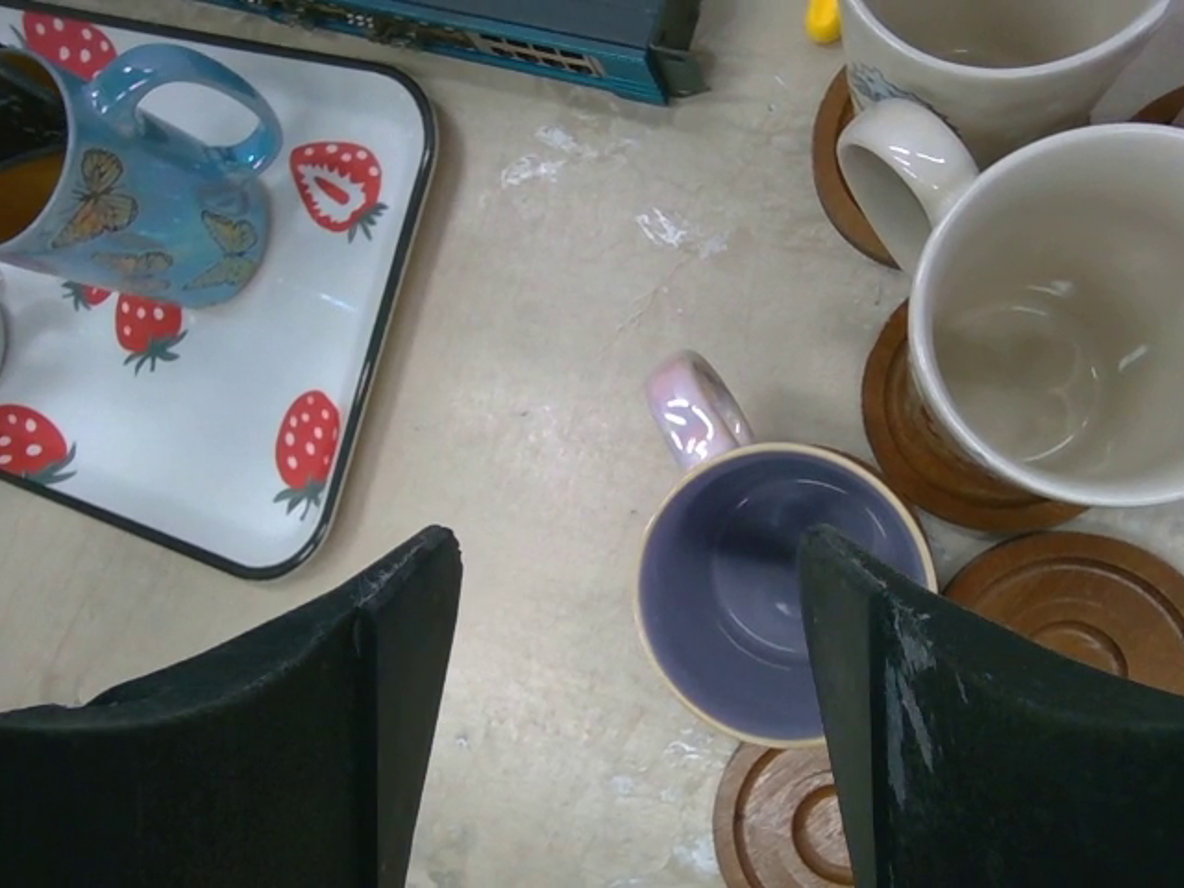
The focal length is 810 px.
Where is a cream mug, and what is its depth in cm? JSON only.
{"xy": [1123, 306], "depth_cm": 26.5}
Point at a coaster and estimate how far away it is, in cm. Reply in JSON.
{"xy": [783, 824], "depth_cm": 33.9}
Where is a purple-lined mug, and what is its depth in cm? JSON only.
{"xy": [772, 602], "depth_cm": 32.8}
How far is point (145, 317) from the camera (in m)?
0.443
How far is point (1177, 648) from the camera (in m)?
0.302
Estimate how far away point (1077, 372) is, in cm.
30.9
